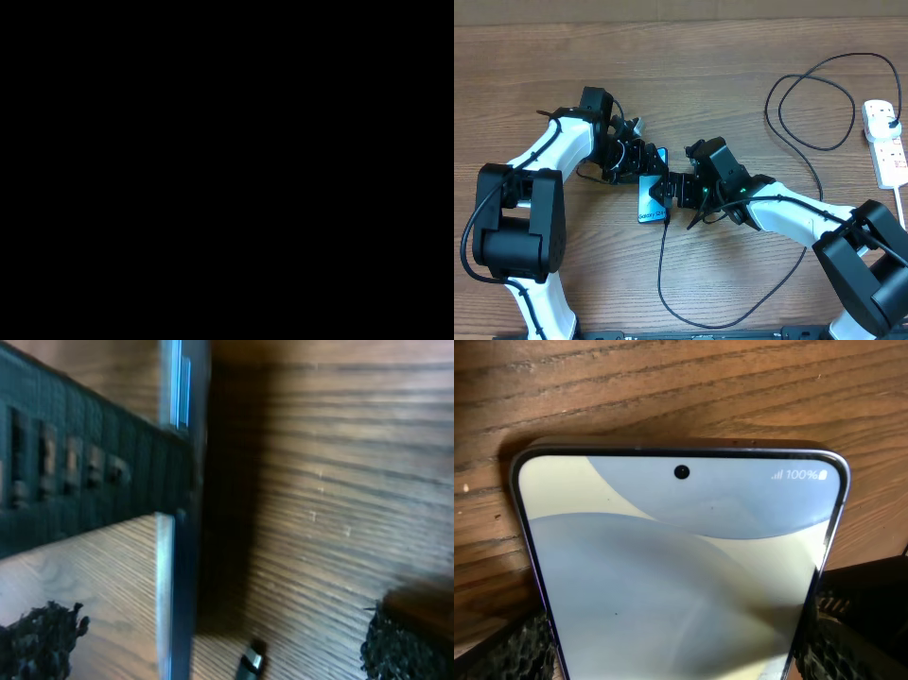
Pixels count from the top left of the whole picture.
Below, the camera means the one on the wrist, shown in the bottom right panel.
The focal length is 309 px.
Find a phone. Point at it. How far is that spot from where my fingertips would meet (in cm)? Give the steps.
Where the fingertips would meet: at (681, 619), depth ≈ 9.5 cm
Phone: at (683, 557), depth ≈ 7.9 cm
Ahead = object depth - fingertip depth = 7.9 - 9.5 = -1.6 cm
Right of the fingertips ≈ 0.1 cm
Down from the fingertips ≈ -2.2 cm
Total distance = √(ahead² + right² + down²) = √((-1.6)² + 0.1² + (-2.2)²) = 2.7 cm
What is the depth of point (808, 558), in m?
0.082
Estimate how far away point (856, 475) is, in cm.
19.2
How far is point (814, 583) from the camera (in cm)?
8.6
